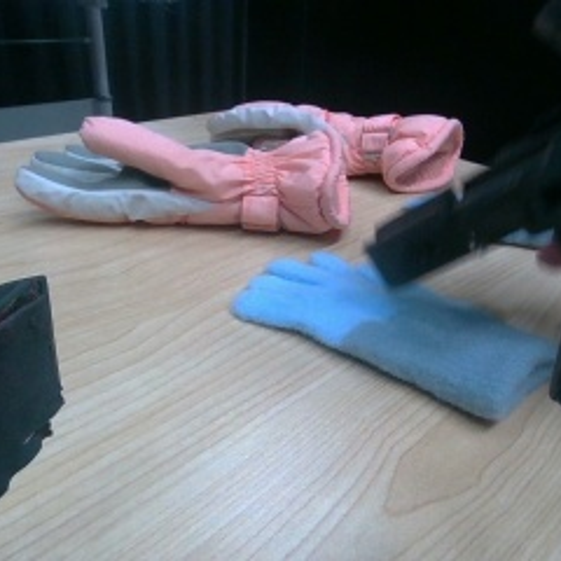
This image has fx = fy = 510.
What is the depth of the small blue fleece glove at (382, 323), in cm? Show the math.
Actual size ≈ 13.1 cm
Opposite edges: (263, 274), (537, 387)
Size in the image = √((537 - 263)² + (387 - 274)²) = 296 px
Distance = focal length · actual size / size in the image = 510 · 13.1 / 296 = 22.6 cm
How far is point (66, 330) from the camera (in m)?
0.22
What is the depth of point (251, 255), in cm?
29.3
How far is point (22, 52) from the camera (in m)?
1.62
